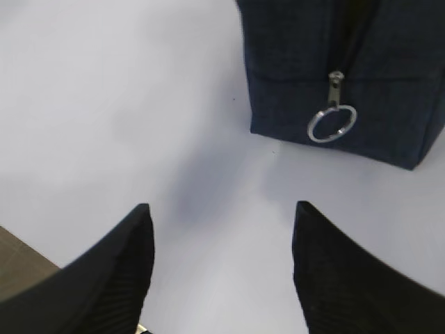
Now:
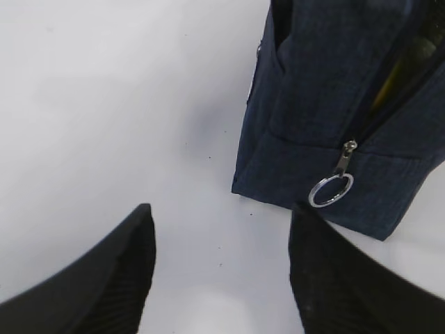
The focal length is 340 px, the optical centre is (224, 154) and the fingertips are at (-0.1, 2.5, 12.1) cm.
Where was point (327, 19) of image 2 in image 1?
out of view
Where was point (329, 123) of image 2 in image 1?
[304, 56]
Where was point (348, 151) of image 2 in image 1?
[335, 82]
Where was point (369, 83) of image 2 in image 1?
[331, 6]
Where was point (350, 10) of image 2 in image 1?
out of view
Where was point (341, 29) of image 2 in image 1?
out of view
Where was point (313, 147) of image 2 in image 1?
[298, 83]
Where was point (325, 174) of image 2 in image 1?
[319, 108]
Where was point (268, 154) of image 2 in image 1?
[258, 97]
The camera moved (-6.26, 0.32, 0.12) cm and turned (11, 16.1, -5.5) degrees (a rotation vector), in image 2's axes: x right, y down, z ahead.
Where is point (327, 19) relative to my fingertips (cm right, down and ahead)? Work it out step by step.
Same point in image 1: out of view, so can't triangulate
Depth ≈ 14.1 cm
Right of the camera = (x - centre x) · depth / focal length = (327 - 224) · 14.1 / 340 = 4.3 cm
Down from the camera = (y - centre y) · depth / focal length = (19 - 154) · 14.1 / 340 = -5.6 cm
Offset = (right, down, depth) - fingertips = (4.3, -5.6, 14.1) - (-0.1, 2.5, 12.1) = (4.4, -8.1, 2.0) cm
Would closing now pinch that exact spot? no
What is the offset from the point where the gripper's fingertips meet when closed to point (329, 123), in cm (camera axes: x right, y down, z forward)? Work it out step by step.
Same point in image 1: (304, 56)
Lens distortion: small
Corrected for the turn = (304, 56) rotated by (-11, -16.1, 5.5) degrees = (211, 129)
Disparity in x = 211 - 329 = -118 px
Pixels from centre = 211 - 224 = -13 px
Depth = (focal length · move right - pixels from centre · move ahead) / disparity = (340 · (-6.26) - (-13) · 0.12) / (-118) = (-2128.4 - (-1.56)) / (-118) = -2126.84 / (-118) = 18.0 cm
Right of the camera = (x - centre x) · depth / focal length = (329 - 224) · 18.0 / 340 = 5.6 cm
Down from the camera = (y - centre y) · depth / focal length = (123 - 154) · 18.0 / 340 = -1.6 cm
Offset = (right, down, depth) - fingertips = (5.6, -1.6, 18.0) - (-0.1, 2.5, 12.1) = (5.7, -4.1, 5.9) cm
Would closing now pinch that exact spot? no
